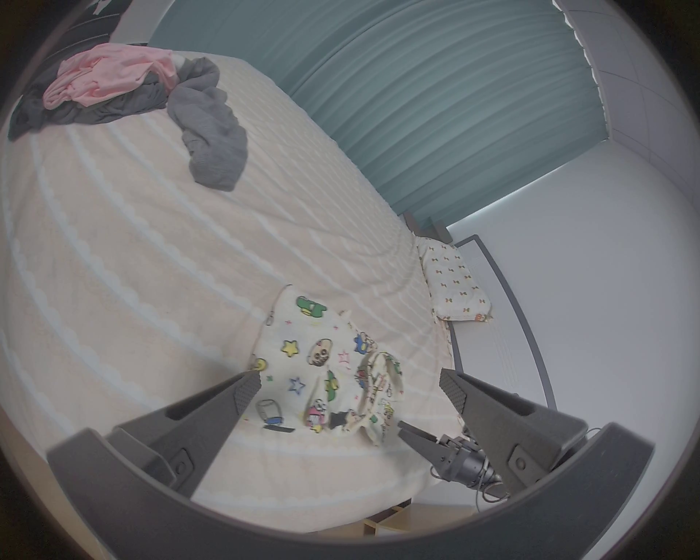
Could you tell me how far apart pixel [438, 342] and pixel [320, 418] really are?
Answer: Just about 30.4in.
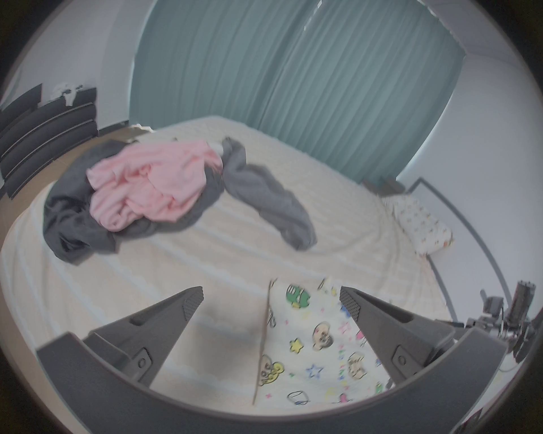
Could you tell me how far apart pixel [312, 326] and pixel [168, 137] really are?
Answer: Just about 29.8in.
